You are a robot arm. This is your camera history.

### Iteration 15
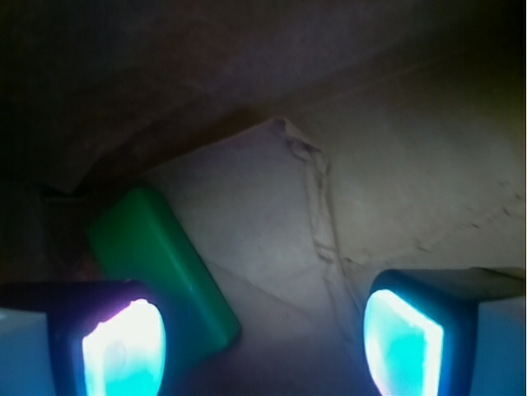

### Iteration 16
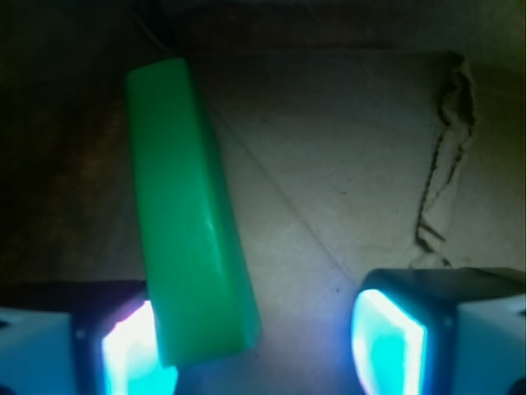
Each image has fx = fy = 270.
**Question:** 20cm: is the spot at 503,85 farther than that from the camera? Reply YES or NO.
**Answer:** NO

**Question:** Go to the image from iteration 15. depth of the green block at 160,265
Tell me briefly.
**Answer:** It's 11.1cm away.

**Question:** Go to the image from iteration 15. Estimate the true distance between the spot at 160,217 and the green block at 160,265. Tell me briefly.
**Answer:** Just about 2.0cm.

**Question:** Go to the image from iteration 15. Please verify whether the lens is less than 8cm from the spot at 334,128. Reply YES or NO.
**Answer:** NO

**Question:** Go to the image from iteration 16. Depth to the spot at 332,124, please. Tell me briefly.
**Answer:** Around 9.4cm.

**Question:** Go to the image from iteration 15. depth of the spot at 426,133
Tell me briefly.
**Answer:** I'd say 10.6cm.

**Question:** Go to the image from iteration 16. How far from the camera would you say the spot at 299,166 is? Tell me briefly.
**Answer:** Approximately 9.2cm.

